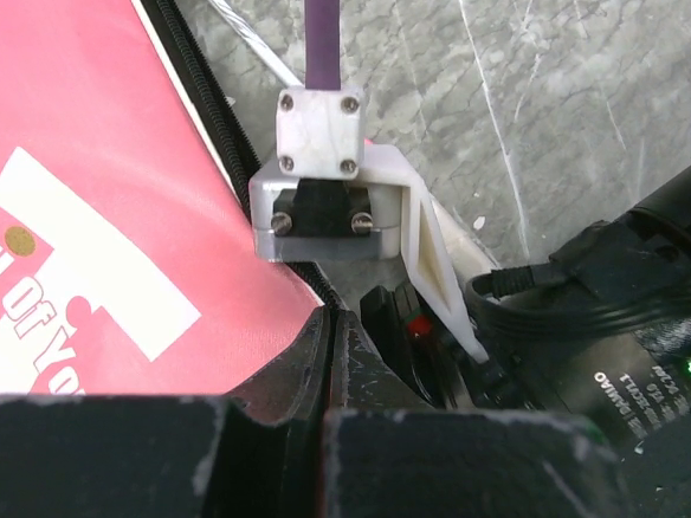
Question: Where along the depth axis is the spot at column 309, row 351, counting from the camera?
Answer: 105 millimeters from the camera.

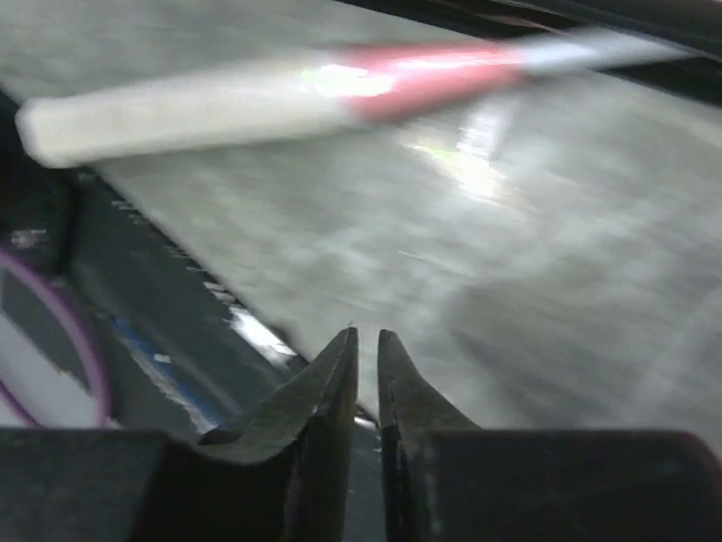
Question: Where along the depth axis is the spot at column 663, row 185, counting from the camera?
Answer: 133 millimeters from the camera.

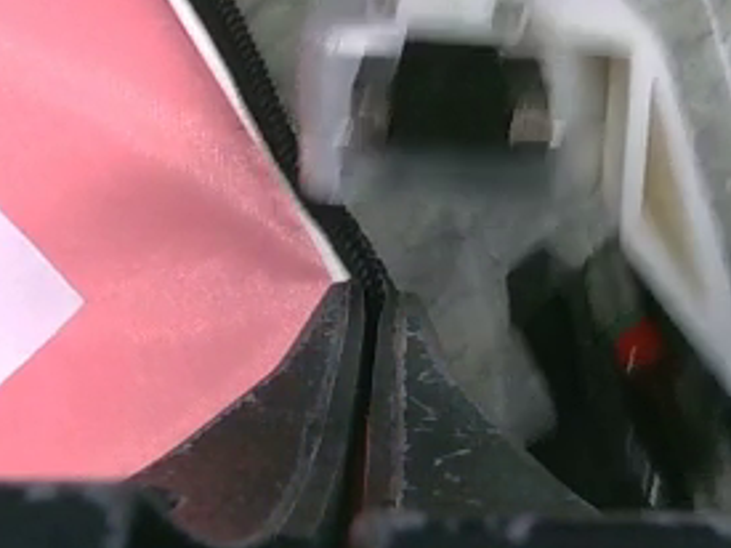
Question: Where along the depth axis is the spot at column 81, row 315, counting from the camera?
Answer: 217 millimeters from the camera.

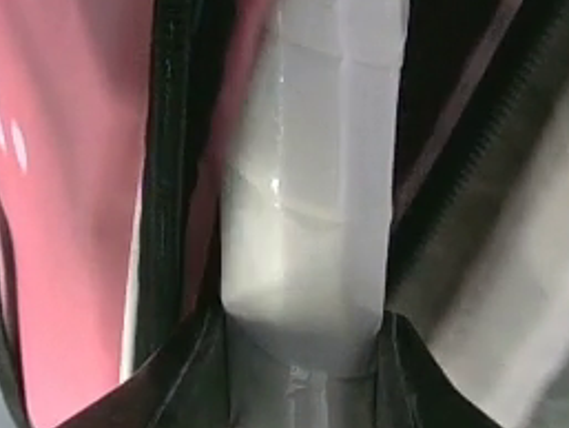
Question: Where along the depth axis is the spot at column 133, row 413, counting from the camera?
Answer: 97 millimeters from the camera.

